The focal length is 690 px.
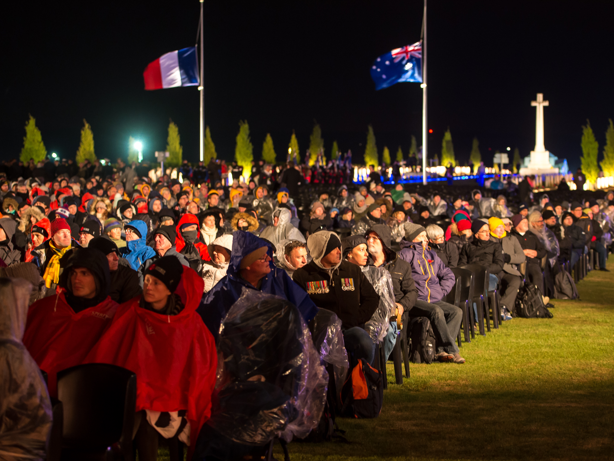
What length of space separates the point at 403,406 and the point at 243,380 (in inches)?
93.8

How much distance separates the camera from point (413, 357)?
24.9 ft

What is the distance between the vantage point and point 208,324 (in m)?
4.50

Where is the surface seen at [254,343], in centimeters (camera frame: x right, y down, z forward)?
(-30, 65, 399)

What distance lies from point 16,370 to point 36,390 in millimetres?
127

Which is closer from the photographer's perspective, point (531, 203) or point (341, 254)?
point (341, 254)

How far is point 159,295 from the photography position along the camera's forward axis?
3876 millimetres

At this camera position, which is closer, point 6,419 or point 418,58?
point 6,419

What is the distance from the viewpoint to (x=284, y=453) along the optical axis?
410 cm

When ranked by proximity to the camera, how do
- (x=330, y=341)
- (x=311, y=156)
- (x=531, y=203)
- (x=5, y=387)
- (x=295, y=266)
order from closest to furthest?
(x=5, y=387) → (x=330, y=341) → (x=295, y=266) → (x=531, y=203) → (x=311, y=156)

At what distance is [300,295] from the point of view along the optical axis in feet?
16.2

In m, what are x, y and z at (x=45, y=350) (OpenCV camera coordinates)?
(-1.49, 0.68, 3.91)

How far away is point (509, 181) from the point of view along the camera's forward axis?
30.7 m

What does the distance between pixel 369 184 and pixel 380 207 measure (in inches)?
513

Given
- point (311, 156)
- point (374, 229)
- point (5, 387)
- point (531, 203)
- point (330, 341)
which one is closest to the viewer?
point (5, 387)

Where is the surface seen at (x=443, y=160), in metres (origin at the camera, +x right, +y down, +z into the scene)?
(15.00, -7.73, 75.96)

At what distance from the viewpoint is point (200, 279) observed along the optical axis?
13.4ft

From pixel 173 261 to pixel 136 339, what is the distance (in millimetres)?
485

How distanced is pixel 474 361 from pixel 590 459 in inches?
111

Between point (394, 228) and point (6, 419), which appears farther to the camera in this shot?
point (394, 228)

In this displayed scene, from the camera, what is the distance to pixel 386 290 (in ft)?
20.3

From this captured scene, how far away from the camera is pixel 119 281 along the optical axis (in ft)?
18.4

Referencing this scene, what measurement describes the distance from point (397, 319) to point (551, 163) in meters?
47.5
